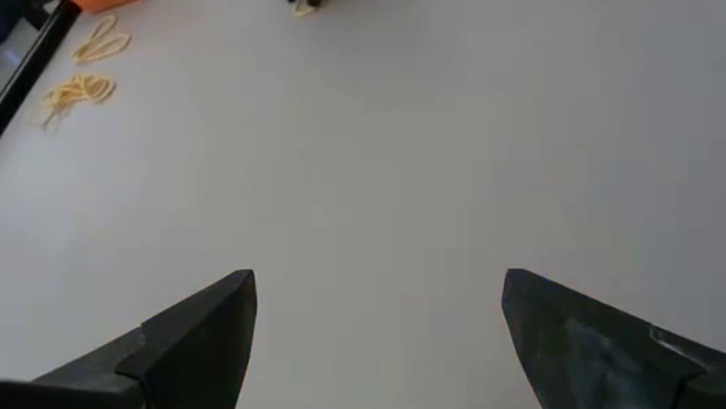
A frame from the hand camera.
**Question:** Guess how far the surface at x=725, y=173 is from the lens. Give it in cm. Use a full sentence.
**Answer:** The surface at x=725, y=173 is at a depth of 24.1 centimetres.

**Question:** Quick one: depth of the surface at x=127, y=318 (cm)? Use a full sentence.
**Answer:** The camera is separated from the surface at x=127, y=318 by 30.7 centimetres.

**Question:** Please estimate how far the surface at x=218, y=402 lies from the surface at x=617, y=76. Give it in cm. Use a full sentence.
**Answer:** distance from the surface at x=218, y=402 to the surface at x=617, y=76 is roughly 30.3 centimetres

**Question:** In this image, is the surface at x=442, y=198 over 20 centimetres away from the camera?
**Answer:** Yes.

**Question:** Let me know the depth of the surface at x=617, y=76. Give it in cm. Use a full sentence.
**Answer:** The distance from the camera to the surface at x=617, y=76 is 28.9 centimetres.

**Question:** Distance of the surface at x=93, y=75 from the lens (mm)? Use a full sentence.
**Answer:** Seen from the camera, the surface at x=93, y=75 lies at a depth of 492 millimetres.

